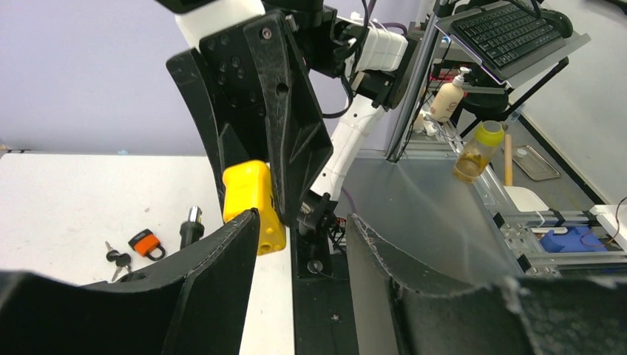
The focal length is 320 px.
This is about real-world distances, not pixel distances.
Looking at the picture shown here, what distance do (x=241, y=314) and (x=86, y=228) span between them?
2.308ft

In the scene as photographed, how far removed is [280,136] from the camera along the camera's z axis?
0.189 meters

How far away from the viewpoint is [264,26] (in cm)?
18.2

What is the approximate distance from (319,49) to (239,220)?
0.238 m

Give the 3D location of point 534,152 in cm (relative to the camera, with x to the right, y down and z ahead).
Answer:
(163.9, -21.3, 233.4)

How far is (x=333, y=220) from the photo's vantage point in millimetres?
657

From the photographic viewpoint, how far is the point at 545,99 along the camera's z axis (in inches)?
93.09

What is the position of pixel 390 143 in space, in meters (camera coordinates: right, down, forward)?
(0.219, -0.107, 0.894)

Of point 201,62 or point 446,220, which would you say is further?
point 446,220

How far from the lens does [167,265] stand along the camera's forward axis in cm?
8.4

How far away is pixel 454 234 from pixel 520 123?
2.376m

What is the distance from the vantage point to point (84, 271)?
1.966 feet

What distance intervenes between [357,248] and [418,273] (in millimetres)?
28

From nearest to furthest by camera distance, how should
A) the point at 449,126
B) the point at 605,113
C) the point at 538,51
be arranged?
the point at 538,51, the point at 449,126, the point at 605,113

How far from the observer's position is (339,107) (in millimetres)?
823

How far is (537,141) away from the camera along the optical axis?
2438 millimetres

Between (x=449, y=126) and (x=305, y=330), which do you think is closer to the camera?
(x=305, y=330)

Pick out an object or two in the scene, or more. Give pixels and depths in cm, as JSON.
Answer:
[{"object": "table", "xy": [59, 200], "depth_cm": 70.1}, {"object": "orange lock", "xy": [146, 242], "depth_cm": 62.9}]
